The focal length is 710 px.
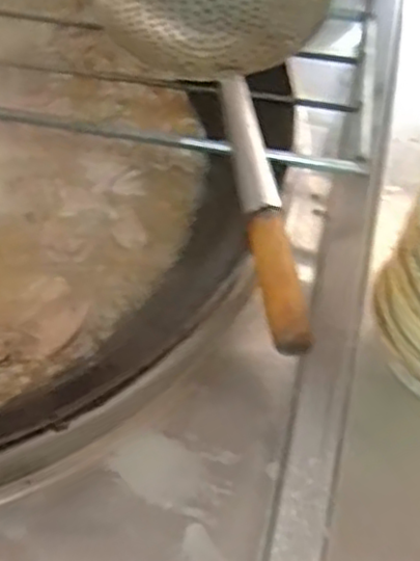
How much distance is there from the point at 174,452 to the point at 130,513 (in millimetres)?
68

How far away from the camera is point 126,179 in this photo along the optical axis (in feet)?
2.742

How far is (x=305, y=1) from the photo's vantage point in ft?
2.428

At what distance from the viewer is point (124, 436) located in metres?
0.655

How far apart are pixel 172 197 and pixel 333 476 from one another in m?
0.376

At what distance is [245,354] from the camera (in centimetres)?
69.6

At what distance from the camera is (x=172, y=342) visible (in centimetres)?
64.0

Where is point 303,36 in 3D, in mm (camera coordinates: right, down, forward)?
(91, -246, 751)

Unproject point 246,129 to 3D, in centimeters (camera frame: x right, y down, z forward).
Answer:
(3.2, -14.6, 70.7)

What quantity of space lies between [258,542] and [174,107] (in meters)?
0.537

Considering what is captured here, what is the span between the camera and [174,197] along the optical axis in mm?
843

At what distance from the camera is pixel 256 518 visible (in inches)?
24.67

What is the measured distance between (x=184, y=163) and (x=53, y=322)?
25.7 centimetres

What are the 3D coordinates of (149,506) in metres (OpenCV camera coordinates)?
(-0.054, 0.199, 0.626)

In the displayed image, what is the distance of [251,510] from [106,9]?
0.514m

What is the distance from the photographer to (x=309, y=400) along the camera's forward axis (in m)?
0.669

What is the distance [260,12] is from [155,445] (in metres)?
0.459

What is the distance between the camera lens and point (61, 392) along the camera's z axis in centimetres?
61.1
